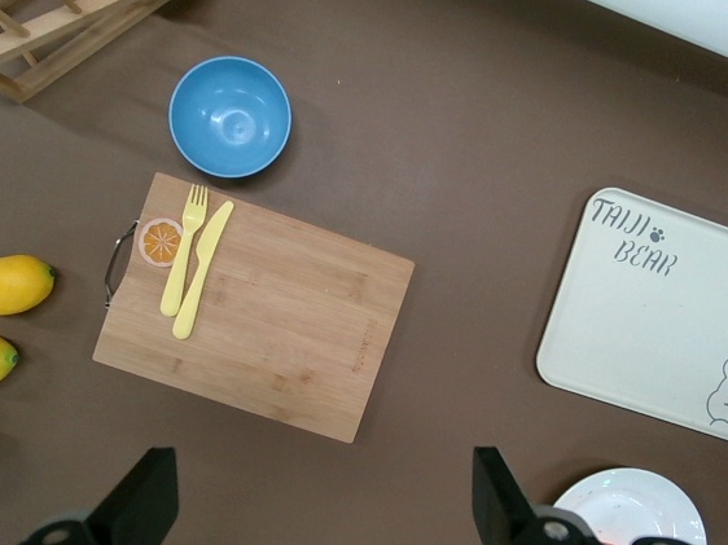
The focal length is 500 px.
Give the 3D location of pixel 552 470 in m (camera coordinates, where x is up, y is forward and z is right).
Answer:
(-0.258, 0.654, 0.245)

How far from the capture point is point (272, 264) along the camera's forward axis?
0.601m

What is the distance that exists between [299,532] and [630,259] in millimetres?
546

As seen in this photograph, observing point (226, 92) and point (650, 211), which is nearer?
point (226, 92)

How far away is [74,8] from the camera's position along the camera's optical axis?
51.8 cm

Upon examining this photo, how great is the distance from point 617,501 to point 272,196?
0.595 meters

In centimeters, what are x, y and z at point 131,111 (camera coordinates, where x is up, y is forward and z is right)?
(19.3, 59.5, -28.0)

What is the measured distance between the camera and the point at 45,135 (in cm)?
58.8

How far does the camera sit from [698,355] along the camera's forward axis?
661 mm

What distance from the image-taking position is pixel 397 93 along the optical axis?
0.620 m

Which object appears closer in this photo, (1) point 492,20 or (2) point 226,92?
(2) point 226,92

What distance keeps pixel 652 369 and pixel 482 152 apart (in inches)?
14.19

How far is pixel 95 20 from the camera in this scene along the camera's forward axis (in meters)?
0.568

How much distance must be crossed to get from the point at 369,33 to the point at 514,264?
341 millimetres

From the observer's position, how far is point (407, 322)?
63.1 cm

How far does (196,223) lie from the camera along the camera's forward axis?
587 mm

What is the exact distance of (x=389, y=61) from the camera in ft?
2.025

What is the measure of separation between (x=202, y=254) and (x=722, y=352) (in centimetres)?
68.0

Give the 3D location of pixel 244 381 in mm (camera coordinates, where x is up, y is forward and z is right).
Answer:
(-131, 603, -145)

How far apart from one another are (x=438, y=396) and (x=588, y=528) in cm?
26.9
